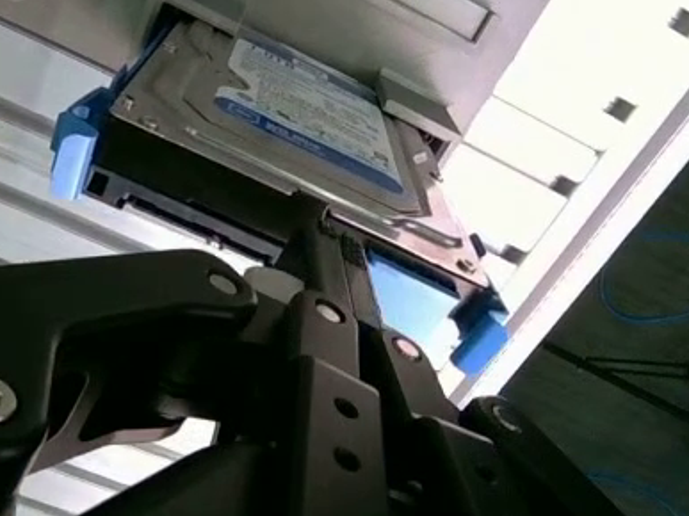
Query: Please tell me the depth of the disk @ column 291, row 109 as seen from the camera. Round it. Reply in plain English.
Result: The disk @ column 291, row 109 appears at a camera distance of 21 cm.
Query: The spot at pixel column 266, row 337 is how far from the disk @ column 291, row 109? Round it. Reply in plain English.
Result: The actual distance between the disk @ column 291, row 109 and the spot at pixel column 266, row 337 is close to 12 cm.
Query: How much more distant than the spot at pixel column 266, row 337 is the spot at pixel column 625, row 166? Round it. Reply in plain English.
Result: In this image, the spot at pixel column 625, row 166 is behind the spot at pixel column 266, row 337 by roughly 22 cm.
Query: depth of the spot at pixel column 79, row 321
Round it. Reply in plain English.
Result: In camera coordinates, the spot at pixel column 79, row 321 has a depth of 9 cm.
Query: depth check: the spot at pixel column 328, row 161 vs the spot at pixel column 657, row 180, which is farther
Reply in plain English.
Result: From the camera's viewpoint, the farther of the spot at pixel column 328, row 161 and the spot at pixel column 657, row 180 is the spot at pixel column 657, row 180.
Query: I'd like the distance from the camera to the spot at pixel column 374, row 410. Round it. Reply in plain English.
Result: The distance from the camera to the spot at pixel column 374, row 410 is 10 cm.
